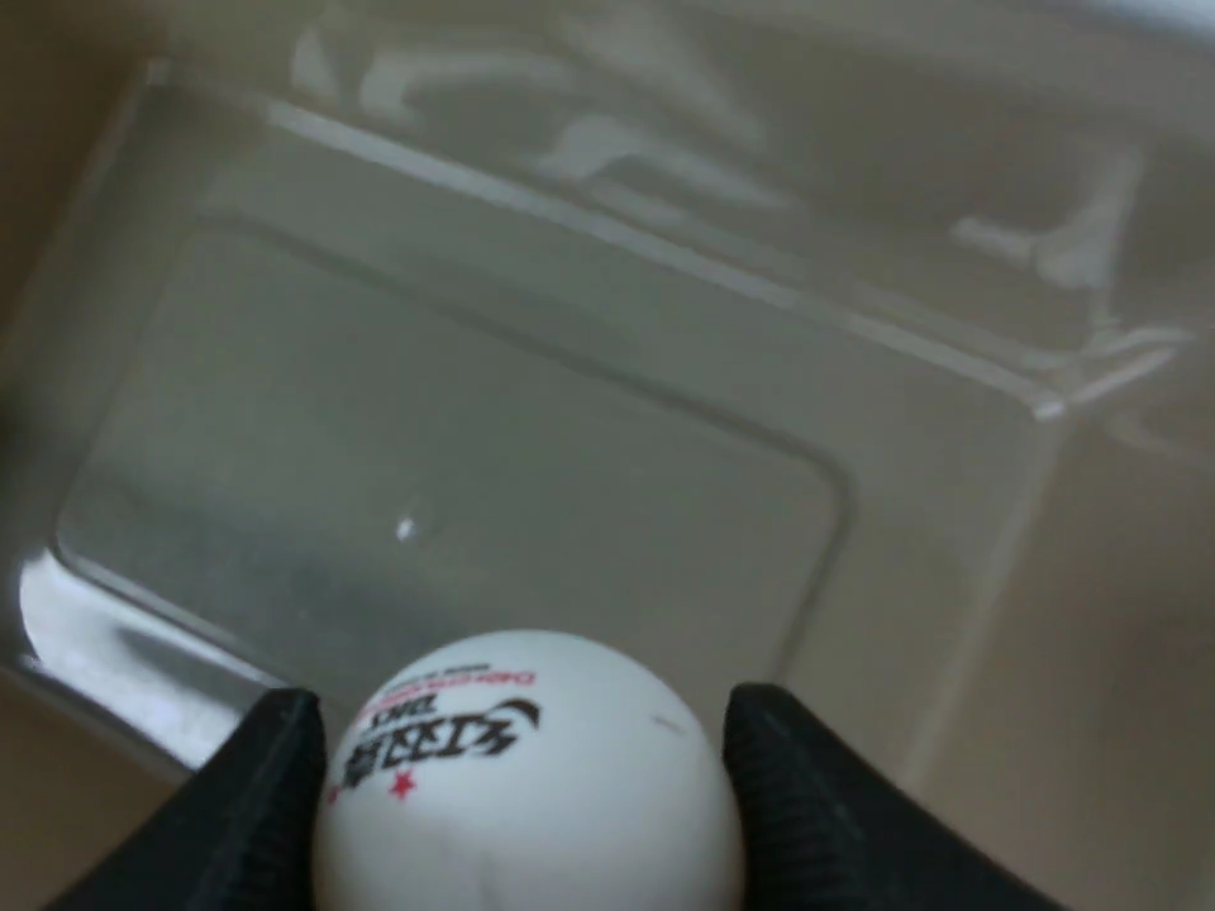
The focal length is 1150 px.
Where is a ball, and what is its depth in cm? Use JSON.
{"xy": [528, 795], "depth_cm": 8.5}
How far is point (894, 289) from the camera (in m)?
0.242
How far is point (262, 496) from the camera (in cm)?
27.0
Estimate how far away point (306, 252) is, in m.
0.276
